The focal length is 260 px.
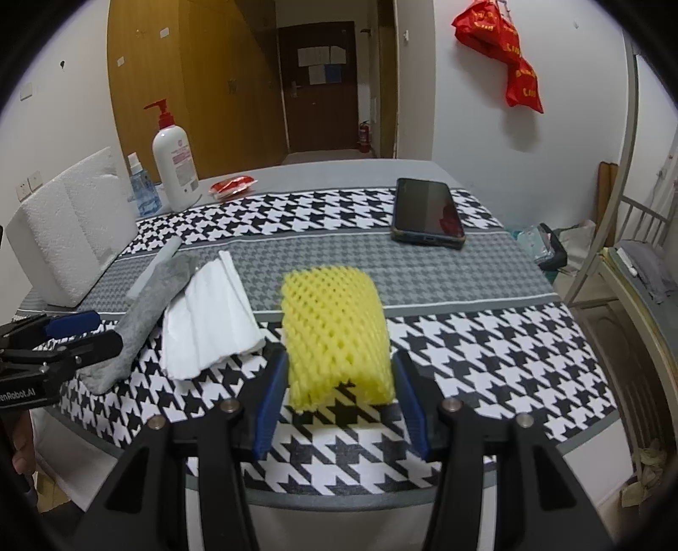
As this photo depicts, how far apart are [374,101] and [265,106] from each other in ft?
4.344

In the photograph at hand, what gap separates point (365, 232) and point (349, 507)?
0.240 meters

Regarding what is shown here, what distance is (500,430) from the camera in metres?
0.063

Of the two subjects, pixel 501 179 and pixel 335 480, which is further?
pixel 501 179

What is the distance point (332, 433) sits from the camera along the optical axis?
4.91 inches

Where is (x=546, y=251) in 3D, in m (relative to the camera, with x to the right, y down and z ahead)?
(1.135, -0.202, 1.078)

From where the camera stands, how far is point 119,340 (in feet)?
0.405

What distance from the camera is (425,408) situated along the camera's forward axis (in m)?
0.075

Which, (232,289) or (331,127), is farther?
(331,127)

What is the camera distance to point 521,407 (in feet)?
0.395

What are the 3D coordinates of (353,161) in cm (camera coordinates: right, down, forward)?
(2.7, -25.1, 47.0)

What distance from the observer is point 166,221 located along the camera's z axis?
0.343 meters

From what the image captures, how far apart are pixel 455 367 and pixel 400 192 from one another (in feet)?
0.785

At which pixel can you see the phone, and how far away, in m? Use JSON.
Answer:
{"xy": [428, 216], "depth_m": 0.265}

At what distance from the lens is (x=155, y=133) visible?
40.67 inches

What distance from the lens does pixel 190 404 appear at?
13.5cm

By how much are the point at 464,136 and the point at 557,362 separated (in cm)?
128.2

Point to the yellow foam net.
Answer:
[335, 331]

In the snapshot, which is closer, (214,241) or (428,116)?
(214,241)
